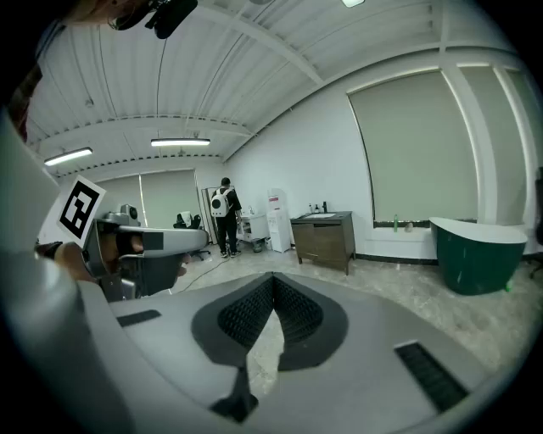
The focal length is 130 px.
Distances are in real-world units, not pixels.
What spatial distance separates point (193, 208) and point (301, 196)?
3.502m

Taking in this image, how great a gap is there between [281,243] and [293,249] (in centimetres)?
32.3

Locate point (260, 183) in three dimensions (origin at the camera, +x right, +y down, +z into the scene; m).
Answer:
(-0.349, -0.756, 3.176)

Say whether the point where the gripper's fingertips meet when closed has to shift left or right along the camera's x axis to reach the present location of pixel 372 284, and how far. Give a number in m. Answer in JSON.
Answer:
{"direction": "right", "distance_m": 1.145}

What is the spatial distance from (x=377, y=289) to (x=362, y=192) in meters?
1.243

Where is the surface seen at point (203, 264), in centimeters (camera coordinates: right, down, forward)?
(-155.9, 111.8, 252.3)

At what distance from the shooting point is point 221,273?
206.4 cm

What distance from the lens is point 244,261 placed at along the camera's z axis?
8.048 ft

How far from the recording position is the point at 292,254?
2.429 meters

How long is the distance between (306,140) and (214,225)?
340.8 centimetres

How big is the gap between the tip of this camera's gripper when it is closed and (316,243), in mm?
1730

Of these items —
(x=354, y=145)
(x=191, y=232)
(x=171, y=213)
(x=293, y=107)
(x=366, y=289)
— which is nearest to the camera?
(x=191, y=232)

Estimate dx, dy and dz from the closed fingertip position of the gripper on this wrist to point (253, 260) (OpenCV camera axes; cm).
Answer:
(-40.1, 88.2, 233.2)

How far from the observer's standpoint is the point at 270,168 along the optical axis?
2.812 m

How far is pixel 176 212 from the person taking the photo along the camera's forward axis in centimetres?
347.9

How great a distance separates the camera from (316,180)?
207.5 cm

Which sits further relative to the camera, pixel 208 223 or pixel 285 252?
pixel 208 223

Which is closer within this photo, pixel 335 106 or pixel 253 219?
pixel 335 106

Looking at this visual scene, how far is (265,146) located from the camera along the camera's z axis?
2807 mm

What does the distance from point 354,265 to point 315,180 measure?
4.875 ft

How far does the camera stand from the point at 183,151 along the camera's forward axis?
124.82 inches

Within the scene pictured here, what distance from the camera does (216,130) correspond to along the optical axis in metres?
2.323

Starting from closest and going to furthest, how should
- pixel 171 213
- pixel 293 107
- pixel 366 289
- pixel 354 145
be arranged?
pixel 366 289 → pixel 354 145 → pixel 293 107 → pixel 171 213

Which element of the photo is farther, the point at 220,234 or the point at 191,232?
the point at 220,234

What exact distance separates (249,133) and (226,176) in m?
2.078

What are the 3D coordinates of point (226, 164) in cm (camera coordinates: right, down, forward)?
(-170.6, -177.0, 435.9)

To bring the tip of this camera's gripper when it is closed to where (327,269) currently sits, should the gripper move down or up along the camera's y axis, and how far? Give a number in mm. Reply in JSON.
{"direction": "down", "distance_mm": 765}
